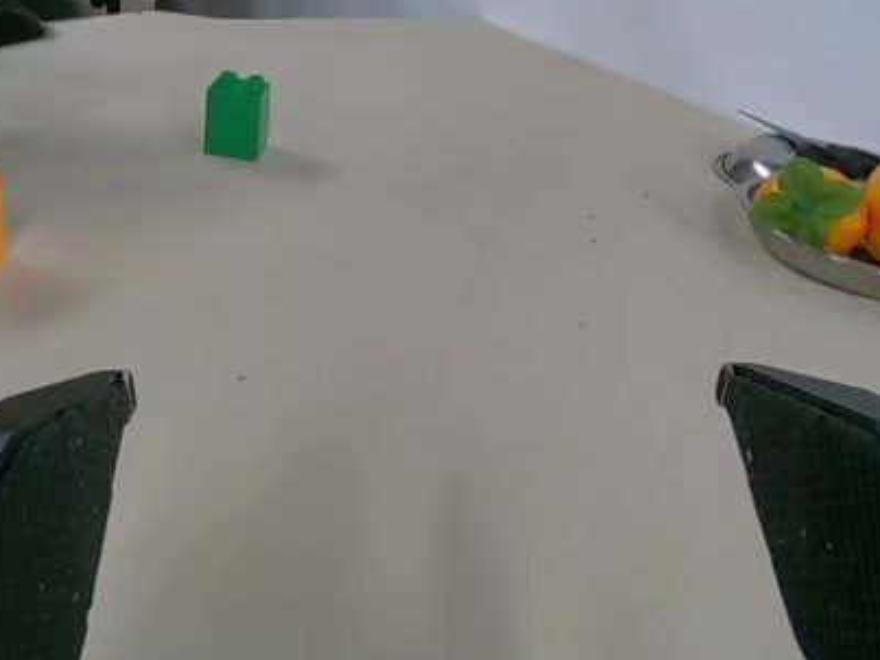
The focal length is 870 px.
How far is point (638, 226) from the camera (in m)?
0.494
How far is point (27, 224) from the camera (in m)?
0.380
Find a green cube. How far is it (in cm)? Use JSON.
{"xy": [236, 101], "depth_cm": 47.6}
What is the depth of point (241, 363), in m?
0.317
